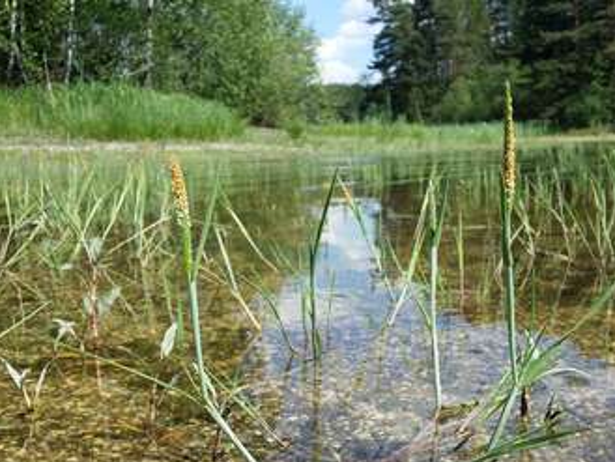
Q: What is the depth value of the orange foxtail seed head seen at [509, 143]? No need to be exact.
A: 43 cm
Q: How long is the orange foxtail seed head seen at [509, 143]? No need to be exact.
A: 5 cm
